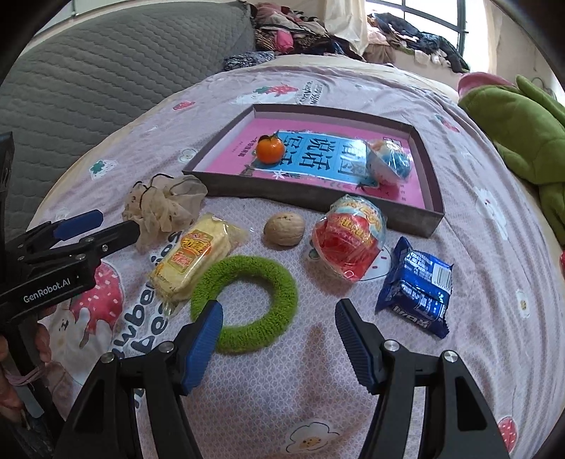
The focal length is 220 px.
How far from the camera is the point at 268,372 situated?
0.408ft

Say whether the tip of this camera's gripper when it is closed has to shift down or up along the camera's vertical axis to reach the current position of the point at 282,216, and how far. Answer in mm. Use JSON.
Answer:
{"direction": "up", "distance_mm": 61}

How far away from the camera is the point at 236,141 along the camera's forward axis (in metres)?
0.315

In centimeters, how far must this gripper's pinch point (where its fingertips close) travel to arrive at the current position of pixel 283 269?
3.2

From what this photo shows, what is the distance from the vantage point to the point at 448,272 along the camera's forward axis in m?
0.140

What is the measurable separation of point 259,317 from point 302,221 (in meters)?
0.086

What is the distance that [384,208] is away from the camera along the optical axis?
0.615 ft

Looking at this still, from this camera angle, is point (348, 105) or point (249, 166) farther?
point (348, 105)

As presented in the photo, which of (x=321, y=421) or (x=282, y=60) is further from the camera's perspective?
(x=282, y=60)

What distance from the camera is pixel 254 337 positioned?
4.83 inches

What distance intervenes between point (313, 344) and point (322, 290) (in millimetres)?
43

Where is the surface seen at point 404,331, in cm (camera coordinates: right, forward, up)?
(9.4, 13.7, -6.4)

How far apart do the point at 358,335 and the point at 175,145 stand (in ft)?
1.312

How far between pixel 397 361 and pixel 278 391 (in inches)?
3.38

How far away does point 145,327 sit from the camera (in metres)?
0.150

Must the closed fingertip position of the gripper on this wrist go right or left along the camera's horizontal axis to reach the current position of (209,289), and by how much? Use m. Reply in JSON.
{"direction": "left", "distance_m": 0.054}

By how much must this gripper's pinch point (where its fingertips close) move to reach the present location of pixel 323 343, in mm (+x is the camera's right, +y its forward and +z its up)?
(28, 7, -29)

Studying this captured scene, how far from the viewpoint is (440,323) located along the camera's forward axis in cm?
12.3

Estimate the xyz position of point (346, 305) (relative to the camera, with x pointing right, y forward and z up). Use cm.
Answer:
(3.4, 10.6, -3.1)

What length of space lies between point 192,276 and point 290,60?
1.359m

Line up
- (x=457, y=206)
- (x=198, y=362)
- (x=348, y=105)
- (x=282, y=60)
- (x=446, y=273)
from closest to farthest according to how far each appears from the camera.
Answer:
(x=198, y=362) → (x=446, y=273) → (x=457, y=206) → (x=348, y=105) → (x=282, y=60)

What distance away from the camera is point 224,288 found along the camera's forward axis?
0.166 meters

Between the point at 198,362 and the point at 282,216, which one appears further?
the point at 282,216

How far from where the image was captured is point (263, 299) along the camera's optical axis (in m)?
0.158

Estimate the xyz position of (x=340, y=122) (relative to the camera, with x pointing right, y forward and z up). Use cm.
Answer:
(10.4, 32.3, 21.7)

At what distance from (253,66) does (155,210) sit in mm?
1187

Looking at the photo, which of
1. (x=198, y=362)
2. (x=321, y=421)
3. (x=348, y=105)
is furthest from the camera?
(x=348, y=105)
